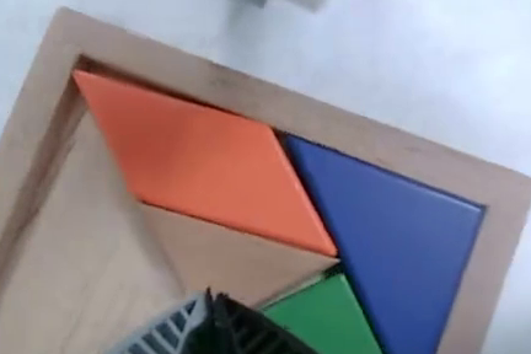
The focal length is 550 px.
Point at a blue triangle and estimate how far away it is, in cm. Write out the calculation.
Location: (392, 247)
Endpoints: (346, 273), (484, 208)
Span in pixels = sqrt((484 - 346)^2 + (273 - 208)^2) = 153 px
Actual span: about 3.5 cm
Distance from the camera = focal length * actual span / span in pixels = 550 * 3.5 / 153 = 12.6 cm
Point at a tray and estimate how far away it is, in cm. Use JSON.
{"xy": [279, 100], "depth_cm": 12.9}
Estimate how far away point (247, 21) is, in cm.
13.8
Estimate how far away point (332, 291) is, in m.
0.124
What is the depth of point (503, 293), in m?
0.128
